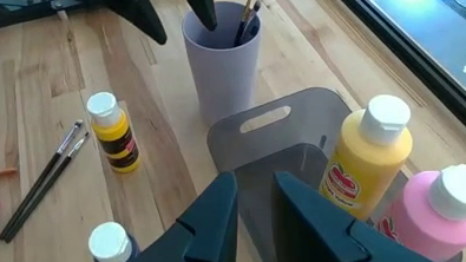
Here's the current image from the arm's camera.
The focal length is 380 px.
Are my jaws positioned on the right of the purple cup?
(1) No
(2) Yes
2
gripper close to the yellow bottle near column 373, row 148: should it move right or left to back off?
(1) left
(2) right
1
Would the fingertips overshoot the yellow bottle if the gripper advanced 9.4 inches?
(1) Yes
(2) No
1
In the image, should the yellow bottle move up or down to reach the purple cup?
(1) down
(2) up
2
